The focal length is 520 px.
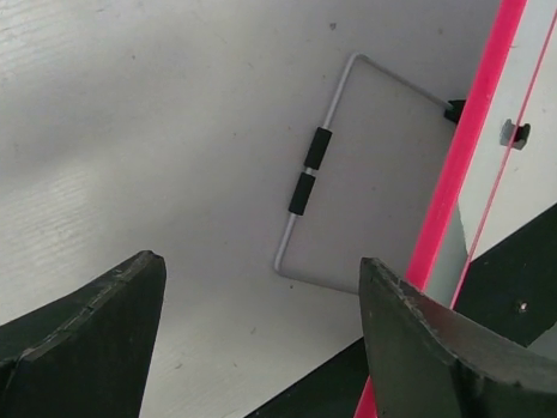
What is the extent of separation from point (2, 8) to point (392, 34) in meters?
0.233

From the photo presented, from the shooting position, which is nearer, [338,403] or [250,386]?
[250,386]

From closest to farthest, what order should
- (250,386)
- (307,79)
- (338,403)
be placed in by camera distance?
(307,79)
(250,386)
(338,403)

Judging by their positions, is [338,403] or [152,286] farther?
[338,403]

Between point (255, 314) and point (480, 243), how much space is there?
21.8cm

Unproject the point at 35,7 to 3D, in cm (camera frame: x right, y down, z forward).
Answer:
(-11.4, -9.4, 23.9)

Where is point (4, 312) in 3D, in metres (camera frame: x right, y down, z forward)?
(-0.139, 0.052, 0.261)

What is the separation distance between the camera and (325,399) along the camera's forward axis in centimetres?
38.4

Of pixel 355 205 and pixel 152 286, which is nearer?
pixel 152 286

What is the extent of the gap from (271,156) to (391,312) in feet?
0.726

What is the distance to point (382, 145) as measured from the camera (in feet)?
1.189

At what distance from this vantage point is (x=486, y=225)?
0.440 metres

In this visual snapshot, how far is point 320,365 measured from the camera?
1.240ft

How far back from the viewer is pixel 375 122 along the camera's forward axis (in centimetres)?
35.5

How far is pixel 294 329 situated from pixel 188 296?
0.086 metres

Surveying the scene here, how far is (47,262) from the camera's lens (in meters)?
0.267

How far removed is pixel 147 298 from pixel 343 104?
237mm

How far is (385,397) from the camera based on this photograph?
0.112 meters

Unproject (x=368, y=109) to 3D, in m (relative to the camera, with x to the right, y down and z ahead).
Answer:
(0.060, -0.067, 0.349)

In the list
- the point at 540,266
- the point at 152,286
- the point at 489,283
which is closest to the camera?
the point at 152,286

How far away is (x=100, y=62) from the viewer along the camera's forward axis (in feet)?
0.849

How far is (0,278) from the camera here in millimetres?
257

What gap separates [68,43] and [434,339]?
9.09 inches
